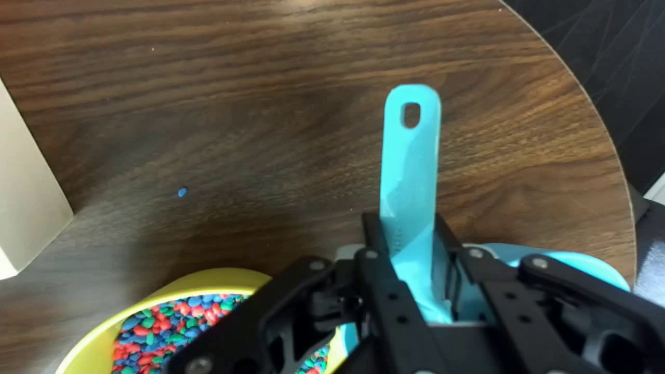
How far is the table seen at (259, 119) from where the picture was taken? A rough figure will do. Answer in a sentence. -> From where the picture was taken, the table seen at (259, 119) is about 23 cm away.
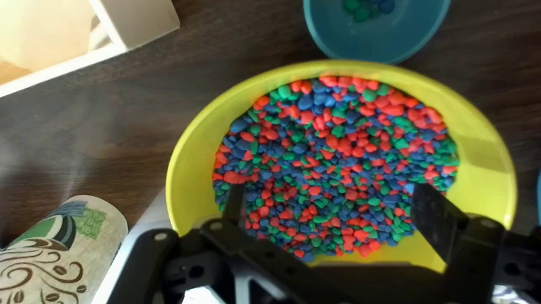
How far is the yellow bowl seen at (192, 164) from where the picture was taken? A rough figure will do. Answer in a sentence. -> From where the picture was taken, the yellow bowl seen at (192, 164) is about 17 cm away.
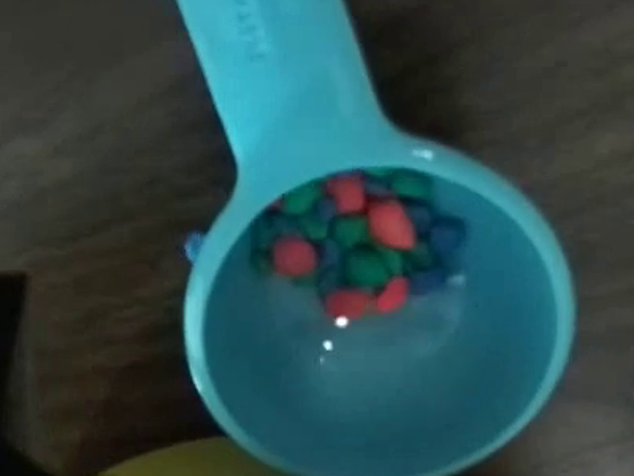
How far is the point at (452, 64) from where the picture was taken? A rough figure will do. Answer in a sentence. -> From where the picture was taken, the point at (452, 64) is about 20 cm away.
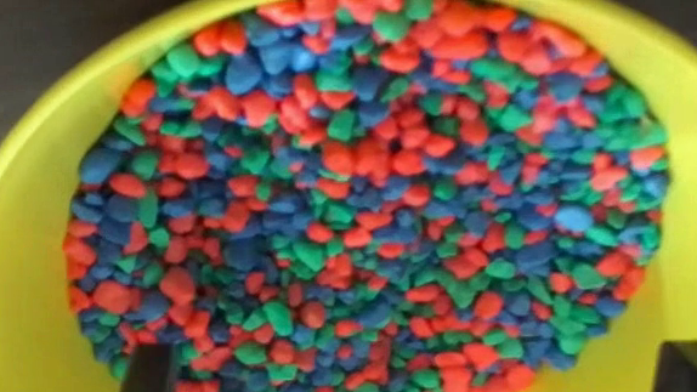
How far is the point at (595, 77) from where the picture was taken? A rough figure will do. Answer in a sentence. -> From where the picture was taken, the point at (595, 77) is about 18 cm away.
